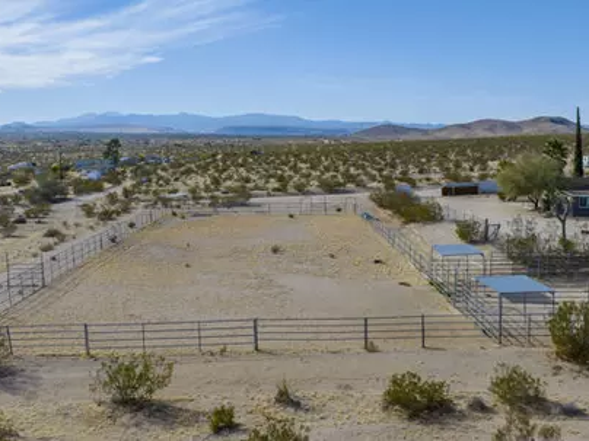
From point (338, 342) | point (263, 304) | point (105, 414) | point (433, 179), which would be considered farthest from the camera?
point (433, 179)

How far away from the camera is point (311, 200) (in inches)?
2207

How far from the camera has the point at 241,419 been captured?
13156 millimetres

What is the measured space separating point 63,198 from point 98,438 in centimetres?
5049

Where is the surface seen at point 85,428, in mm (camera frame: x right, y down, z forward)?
(-3536, 3533, 13101)

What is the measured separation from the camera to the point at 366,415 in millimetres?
13214

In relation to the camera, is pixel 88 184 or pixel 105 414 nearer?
pixel 105 414

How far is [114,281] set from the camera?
27287 mm

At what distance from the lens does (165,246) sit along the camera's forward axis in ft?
115

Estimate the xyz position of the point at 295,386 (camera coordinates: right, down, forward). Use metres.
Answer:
(0.02, 3.25, 14.85)

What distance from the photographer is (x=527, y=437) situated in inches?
441

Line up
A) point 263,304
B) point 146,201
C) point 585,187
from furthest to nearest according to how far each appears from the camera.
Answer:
point 146,201, point 585,187, point 263,304

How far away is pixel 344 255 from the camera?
32.2m

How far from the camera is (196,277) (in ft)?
92.3

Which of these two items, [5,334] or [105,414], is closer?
[105,414]

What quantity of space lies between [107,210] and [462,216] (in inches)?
864

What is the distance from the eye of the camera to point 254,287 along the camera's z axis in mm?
26128

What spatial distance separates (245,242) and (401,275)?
1114 centimetres

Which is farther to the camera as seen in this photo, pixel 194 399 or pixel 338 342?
pixel 338 342

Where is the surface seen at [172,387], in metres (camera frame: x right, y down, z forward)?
(-2.38, 3.29, 15.08)

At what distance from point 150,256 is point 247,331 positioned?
533 inches

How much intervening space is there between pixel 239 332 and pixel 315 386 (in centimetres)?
518

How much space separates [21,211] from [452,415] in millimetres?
44311
